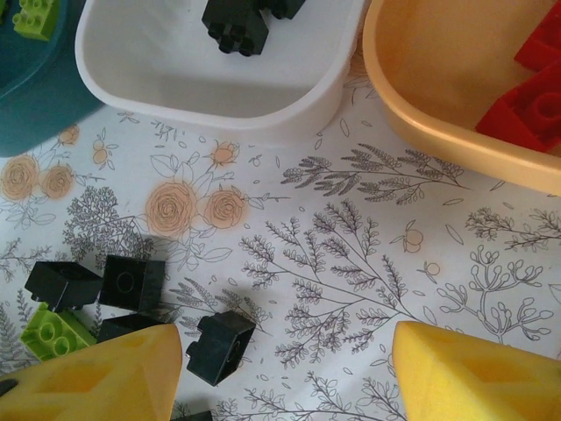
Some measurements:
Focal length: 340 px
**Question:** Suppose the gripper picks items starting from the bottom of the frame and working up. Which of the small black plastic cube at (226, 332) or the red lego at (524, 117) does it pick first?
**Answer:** the small black plastic cube

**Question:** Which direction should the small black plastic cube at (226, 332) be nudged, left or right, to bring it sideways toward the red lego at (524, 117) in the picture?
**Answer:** right

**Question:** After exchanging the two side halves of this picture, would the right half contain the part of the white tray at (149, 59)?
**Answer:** yes

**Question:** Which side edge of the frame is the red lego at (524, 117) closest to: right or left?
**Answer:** right

